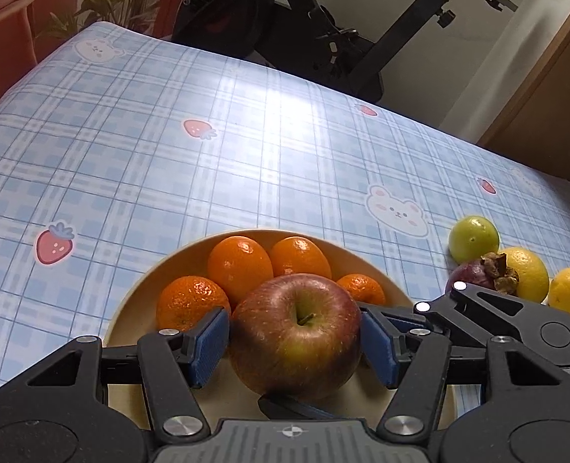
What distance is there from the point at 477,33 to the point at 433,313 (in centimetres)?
120.1

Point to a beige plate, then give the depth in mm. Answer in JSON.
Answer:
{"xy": [140, 288], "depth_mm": 178}

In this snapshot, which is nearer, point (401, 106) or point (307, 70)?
point (307, 70)

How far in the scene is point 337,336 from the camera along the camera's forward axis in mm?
144

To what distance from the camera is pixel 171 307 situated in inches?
6.74

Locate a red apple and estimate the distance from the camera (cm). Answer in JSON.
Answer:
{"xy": [296, 338], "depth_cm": 14.0}

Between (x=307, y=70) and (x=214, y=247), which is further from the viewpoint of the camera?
(x=307, y=70)

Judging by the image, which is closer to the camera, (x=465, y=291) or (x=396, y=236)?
(x=465, y=291)

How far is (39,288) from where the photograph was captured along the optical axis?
180mm

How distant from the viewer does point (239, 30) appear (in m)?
1.011

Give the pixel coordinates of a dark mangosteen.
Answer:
(476, 275)

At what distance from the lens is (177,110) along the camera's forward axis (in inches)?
12.37

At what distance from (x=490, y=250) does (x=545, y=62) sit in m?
0.486

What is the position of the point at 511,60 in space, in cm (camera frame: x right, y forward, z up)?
(56.7, 74.6, 42.8)

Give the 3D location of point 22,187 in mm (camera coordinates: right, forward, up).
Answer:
(-183, 214, 30)

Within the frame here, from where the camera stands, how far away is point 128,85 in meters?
0.315

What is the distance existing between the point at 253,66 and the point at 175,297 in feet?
1.117

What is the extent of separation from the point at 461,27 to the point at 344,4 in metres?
0.403

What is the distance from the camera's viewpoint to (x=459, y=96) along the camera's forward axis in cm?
115.7

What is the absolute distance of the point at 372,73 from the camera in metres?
0.958

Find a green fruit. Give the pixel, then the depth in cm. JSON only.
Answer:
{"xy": [472, 238], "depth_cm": 28.9}
